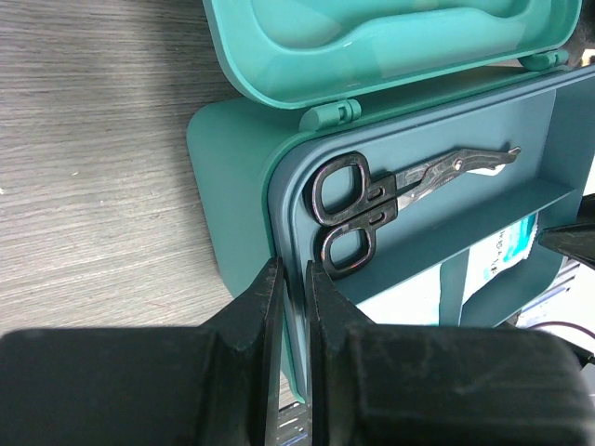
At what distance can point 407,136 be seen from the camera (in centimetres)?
17.2

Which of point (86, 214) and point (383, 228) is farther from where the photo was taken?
point (86, 214)

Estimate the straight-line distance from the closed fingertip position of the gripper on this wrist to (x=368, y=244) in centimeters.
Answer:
4.7

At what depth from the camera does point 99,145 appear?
211 millimetres

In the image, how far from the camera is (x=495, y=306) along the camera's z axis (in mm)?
256

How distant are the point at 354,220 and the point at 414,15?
0.095m

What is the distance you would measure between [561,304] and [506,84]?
790 millimetres

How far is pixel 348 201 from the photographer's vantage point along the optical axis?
0.162 meters

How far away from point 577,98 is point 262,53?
7.91 inches

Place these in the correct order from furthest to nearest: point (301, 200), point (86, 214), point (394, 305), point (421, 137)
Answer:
point (86, 214), point (394, 305), point (421, 137), point (301, 200)

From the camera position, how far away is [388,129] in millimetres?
143

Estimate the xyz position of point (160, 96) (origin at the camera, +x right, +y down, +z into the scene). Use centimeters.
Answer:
(-8.2, -7.7, 21.8)

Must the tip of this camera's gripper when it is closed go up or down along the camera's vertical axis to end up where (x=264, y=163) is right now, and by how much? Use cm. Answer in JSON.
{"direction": "up", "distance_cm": 3.9}

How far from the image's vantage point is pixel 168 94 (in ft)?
0.721

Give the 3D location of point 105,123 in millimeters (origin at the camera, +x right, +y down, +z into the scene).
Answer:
(-111, -59, 208)

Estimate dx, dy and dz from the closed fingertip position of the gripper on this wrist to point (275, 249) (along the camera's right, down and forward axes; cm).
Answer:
(-0.6, -0.7, -0.5)

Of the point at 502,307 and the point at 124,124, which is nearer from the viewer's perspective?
the point at 124,124

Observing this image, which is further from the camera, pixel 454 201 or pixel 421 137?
pixel 454 201

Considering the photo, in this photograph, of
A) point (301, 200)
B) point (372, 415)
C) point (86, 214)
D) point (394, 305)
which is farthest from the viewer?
point (86, 214)

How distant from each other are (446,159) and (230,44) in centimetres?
12.2

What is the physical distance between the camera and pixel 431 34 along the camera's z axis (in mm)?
168

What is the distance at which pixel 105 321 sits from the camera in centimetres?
25.6

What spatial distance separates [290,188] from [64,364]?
0.098 metres

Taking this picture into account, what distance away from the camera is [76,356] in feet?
0.106

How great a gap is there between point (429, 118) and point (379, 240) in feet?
0.214

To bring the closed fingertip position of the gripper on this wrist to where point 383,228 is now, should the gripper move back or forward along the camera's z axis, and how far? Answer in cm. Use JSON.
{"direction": "forward", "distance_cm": 3.7}

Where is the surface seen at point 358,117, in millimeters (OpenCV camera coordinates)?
(24, -42, 141)
